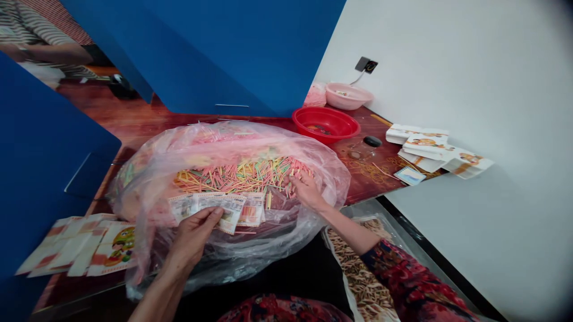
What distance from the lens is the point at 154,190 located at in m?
0.30

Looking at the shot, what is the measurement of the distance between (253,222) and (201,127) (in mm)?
408

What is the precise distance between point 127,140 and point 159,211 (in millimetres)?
418

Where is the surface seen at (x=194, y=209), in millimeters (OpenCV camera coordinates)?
(-225, 165, 357)

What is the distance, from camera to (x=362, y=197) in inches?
18.90

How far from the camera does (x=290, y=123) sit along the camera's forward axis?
0.73m

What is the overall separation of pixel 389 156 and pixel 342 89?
30.61 inches

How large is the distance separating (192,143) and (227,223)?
29.7 centimetres

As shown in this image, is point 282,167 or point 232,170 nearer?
point 232,170

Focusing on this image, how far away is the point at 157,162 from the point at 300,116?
0.63 meters

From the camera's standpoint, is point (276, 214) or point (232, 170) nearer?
point (276, 214)

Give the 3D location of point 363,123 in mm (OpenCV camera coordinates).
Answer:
(518, -315, 887)

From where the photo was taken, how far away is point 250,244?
300 millimetres

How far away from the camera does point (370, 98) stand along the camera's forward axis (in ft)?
3.00

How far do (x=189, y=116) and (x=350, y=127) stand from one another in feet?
2.53

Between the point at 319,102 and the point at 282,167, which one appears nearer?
the point at 282,167

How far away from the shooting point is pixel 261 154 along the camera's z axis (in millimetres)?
479

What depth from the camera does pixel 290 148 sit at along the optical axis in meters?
0.47

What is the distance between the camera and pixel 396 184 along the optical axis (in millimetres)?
547

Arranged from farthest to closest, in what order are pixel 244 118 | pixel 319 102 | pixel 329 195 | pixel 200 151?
pixel 319 102, pixel 244 118, pixel 329 195, pixel 200 151

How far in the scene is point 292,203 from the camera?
1.356ft

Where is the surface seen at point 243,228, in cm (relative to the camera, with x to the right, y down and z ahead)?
(-9.9, 22.7, 35.2)

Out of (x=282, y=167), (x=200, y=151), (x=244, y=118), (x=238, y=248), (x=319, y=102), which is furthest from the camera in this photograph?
(x=319, y=102)
